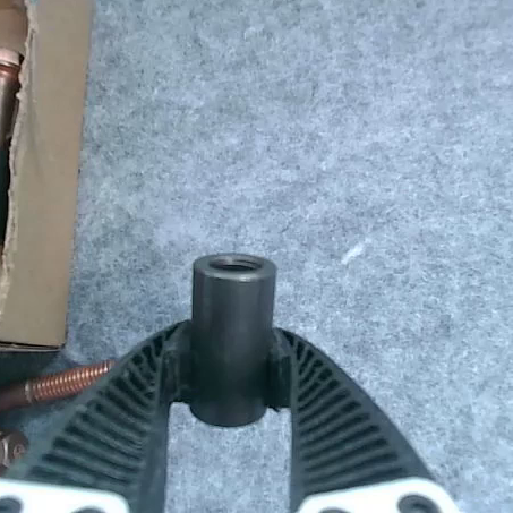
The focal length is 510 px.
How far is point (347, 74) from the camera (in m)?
0.205
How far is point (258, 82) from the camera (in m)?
0.207
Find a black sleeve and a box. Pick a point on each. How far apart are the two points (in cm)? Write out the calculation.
Black sleeve: at (232, 331), depth ≈ 10.7 cm
Box: at (43, 196), depth ≈ 16.8 cm
Offset across the image ≈ 7.4 cm
Depth offset = 16.8 - 10.7 = 6.1 cm
Straight-line distance = √(offset across the image² + depth offset²) = √(7.4² + 6.1²) = 9.6 cm
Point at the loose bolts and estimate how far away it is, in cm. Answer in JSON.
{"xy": [8, 398], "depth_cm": 17.5}
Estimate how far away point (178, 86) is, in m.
0.208
